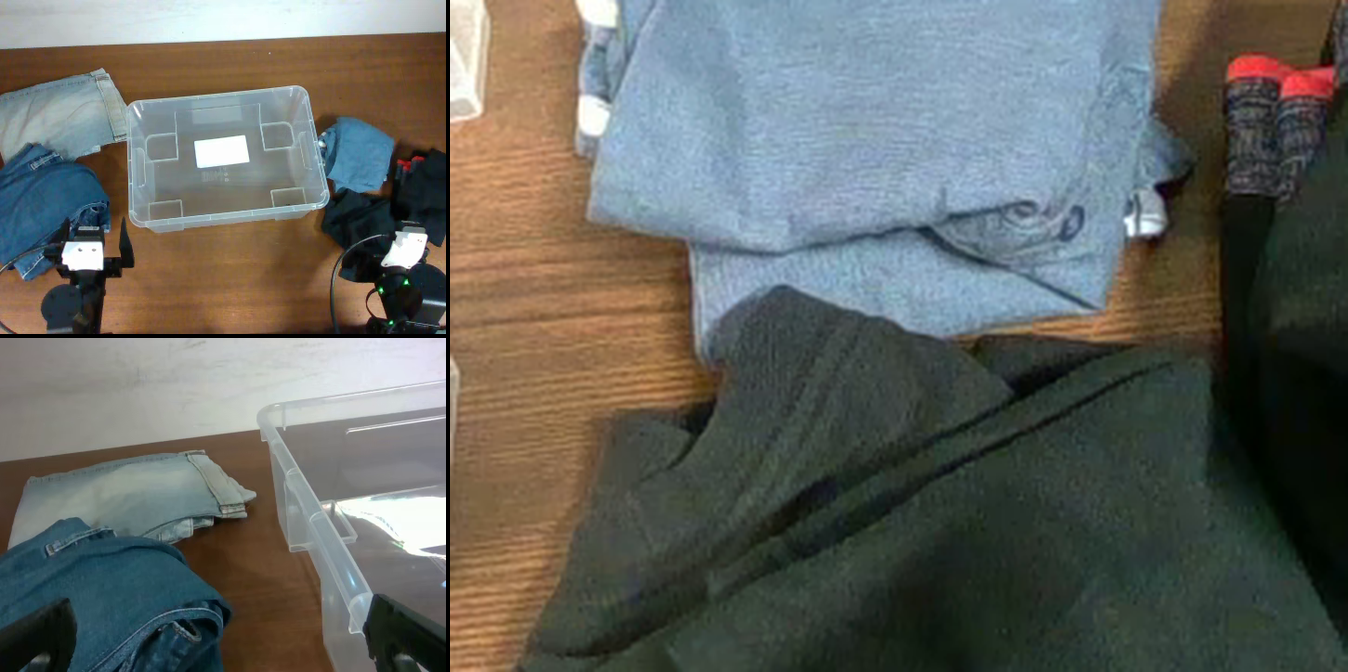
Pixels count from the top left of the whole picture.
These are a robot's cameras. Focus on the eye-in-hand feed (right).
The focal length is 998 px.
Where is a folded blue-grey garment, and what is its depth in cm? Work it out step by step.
Location: (884, 68)
Edges: (579, 114), (1153, 56)
Span in pixels = sqrt((1153 - 579)^2 + (114 - 56)^2) = 577 px
True span: about 15.6 cm
Depth = focal length * true span / span in pixels = 998 * 15.6 / 577 = 27.0 cm
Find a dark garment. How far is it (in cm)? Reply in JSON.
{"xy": [963, 606], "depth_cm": 16.8}
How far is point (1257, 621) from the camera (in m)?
0.172
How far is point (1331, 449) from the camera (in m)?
0.190
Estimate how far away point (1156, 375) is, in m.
0.203
